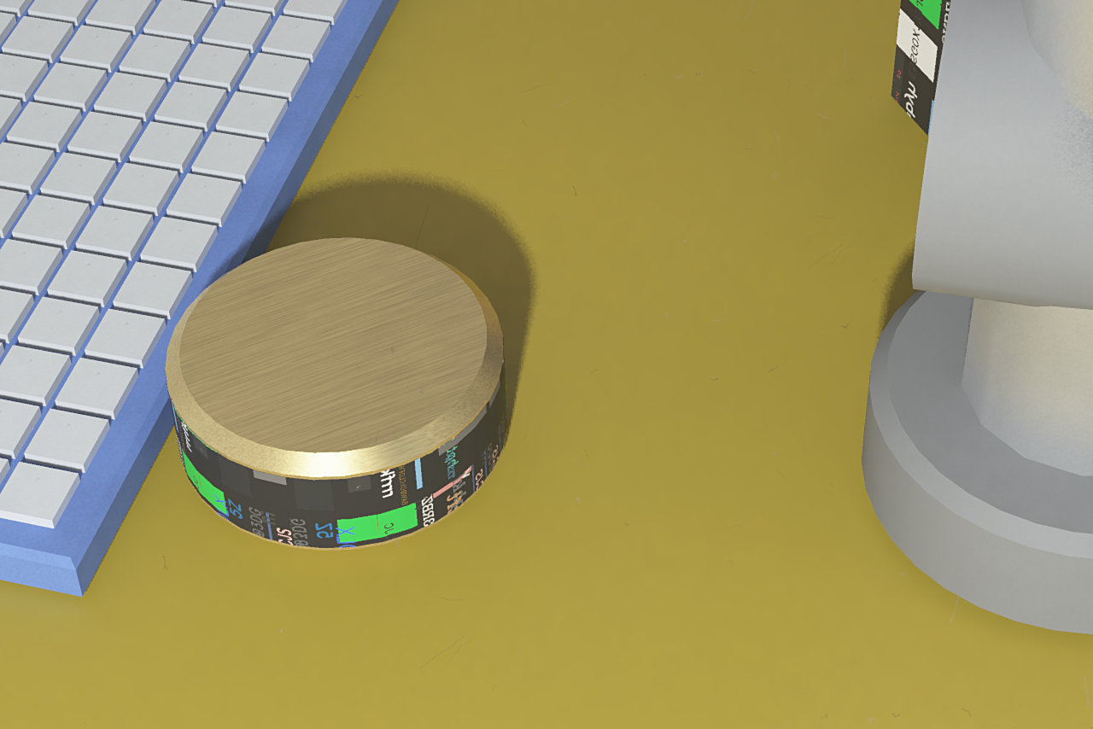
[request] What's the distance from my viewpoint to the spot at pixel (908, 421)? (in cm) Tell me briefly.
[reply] The depth is 57.0 centimetres.
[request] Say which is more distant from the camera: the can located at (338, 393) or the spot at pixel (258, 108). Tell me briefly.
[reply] the spot at pixel (258, 108)
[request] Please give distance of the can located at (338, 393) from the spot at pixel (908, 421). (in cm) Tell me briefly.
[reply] Looks like 13.9 centimetres.
